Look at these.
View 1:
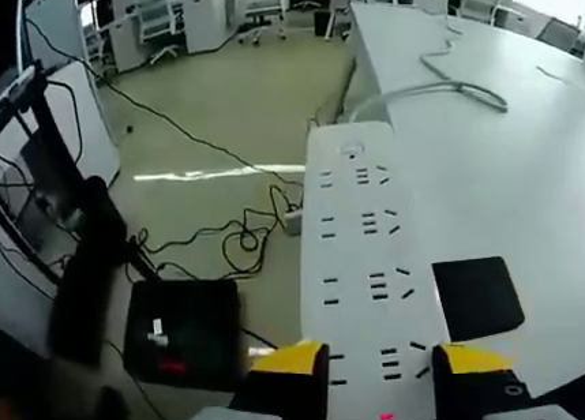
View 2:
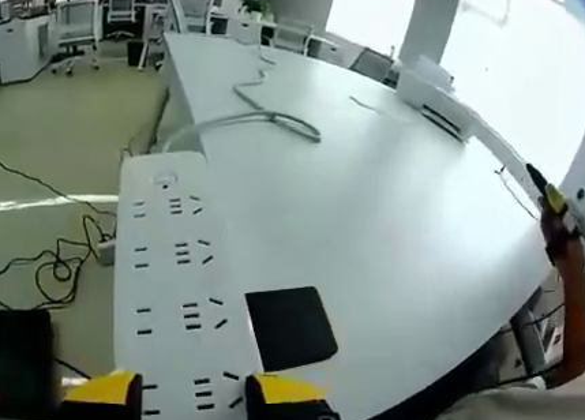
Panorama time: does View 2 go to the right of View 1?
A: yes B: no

A

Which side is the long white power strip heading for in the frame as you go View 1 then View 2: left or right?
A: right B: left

B

